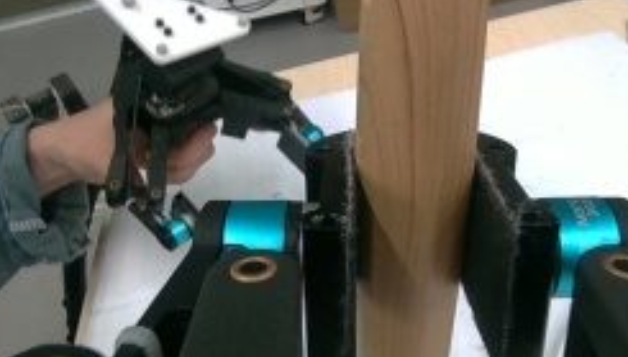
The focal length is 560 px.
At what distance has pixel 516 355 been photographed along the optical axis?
0.08m

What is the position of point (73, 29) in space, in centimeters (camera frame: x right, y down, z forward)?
(-103.6, -64.3, 244.4)

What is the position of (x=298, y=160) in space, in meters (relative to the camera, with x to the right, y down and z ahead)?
(-0.010, -0.013, 0.389)

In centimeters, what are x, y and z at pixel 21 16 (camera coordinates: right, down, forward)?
(-133.4, -74.2, 260.2)

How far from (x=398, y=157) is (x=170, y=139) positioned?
11.27 inches

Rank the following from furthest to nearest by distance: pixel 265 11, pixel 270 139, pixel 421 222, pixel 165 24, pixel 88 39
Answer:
pixel 88 39 > pixel 265 11 > pixel 270 139 > pixel 165 24 > pixel 421 222

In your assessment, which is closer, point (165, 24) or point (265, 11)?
point (165, 24)

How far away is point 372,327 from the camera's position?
0.361ft

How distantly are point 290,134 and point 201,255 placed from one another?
30.4cm

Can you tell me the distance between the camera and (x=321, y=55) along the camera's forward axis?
1879 mm

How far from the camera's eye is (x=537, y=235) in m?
0.07

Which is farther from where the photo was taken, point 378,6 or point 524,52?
point 524,52

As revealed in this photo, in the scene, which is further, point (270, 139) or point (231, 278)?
point (270, 139)

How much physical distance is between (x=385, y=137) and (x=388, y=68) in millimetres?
11

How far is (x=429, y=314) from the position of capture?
10.5 cm

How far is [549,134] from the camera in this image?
455mm

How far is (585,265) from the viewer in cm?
6.9

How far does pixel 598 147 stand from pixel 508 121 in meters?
0.08

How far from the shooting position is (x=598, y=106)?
469 mm

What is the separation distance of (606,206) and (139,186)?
29.5 centimetres

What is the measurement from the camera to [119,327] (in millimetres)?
405

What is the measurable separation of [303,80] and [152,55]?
0.32m

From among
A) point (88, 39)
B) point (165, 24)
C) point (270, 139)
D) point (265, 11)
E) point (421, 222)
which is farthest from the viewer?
point (88, 39)
